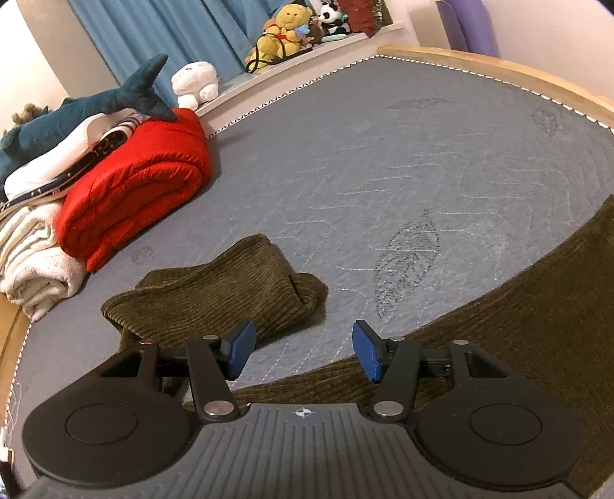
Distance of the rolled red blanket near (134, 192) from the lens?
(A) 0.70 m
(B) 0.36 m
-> (A)
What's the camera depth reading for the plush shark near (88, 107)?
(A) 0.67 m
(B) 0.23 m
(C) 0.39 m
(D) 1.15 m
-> (A)
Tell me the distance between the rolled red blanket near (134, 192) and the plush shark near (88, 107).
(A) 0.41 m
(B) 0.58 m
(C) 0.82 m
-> (A)
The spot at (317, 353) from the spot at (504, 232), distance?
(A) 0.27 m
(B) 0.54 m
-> (A)
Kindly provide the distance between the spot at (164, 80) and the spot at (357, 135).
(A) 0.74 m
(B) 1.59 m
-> (B)
